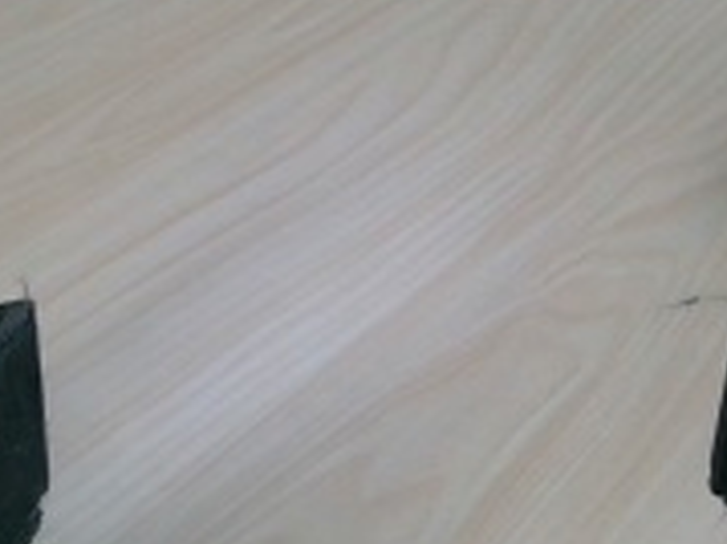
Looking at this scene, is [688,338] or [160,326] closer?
[160,326]

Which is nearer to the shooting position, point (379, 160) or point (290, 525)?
point (290, 525)

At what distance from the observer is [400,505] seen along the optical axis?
10.89 inches

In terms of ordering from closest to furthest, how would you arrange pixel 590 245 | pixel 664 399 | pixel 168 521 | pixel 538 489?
1. pixel 168 521
2. pixel 538 489
3. pixel 664 399
4. pixel 590 245

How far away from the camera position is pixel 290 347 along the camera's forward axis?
30.0 centimetres

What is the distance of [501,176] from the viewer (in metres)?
0.363

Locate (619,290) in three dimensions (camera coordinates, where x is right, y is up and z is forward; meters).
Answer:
(0.096, -0.007, 0.342)

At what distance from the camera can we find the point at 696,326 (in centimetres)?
33.9

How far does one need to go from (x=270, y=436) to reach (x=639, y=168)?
201 millimetres

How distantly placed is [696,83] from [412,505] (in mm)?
254

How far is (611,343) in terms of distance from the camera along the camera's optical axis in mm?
327

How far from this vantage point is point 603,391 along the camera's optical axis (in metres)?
0.315

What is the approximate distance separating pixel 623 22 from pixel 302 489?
285 millimetres

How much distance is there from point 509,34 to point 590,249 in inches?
4.77

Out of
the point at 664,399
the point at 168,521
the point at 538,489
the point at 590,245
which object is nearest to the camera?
the point at 168,521

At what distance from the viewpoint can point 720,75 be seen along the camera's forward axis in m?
0.425

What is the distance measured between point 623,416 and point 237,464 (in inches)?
5.31

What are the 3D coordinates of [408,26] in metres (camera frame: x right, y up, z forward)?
(0.019, 0.111, 0.405)

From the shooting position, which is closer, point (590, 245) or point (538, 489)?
point (538, 489)

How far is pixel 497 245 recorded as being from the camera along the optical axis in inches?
13.48

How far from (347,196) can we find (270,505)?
127 millimetres

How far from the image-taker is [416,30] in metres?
0.404

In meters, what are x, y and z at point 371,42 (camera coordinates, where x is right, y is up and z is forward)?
(0.003, 0.101, 0.395)
